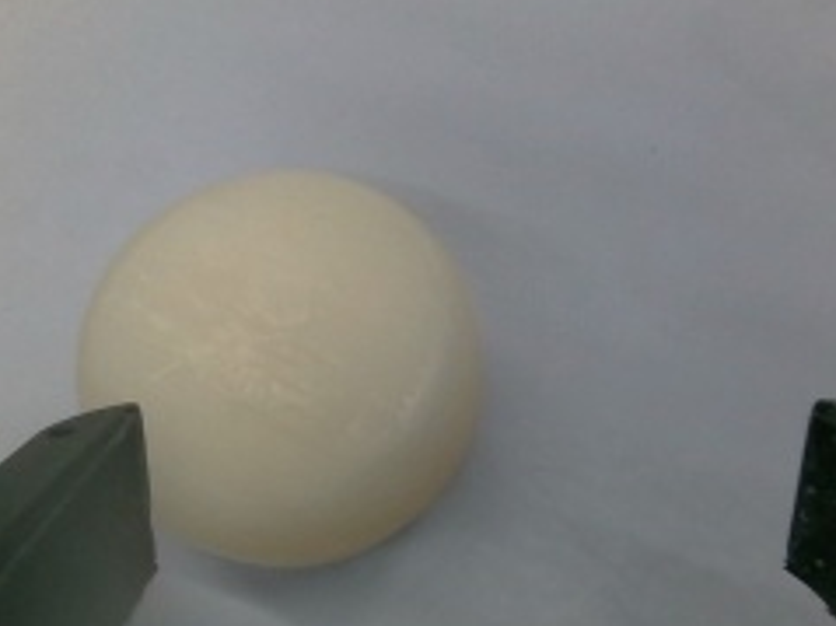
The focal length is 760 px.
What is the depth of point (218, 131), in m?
0.17
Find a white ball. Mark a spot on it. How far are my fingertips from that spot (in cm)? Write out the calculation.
Where the fingertips would meet: pixel (461, 435), depth ≈ 11.2 cm
White ball: pixel (281, 330), depth ≈ 12.1 cm
Forward = object depth - fingertip depth = 12.1 - 11.2 = 0.9 cm
Right of the fingertips ≈ -2.8 cm
Down from the fingertips ≈ -1.6 cm
Total distance = √(forward² + right² + down²) = √(0.9² + (-2.8)² + (-1.6)²) = 3.3 cm
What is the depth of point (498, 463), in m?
0.15
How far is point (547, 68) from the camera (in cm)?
17.4
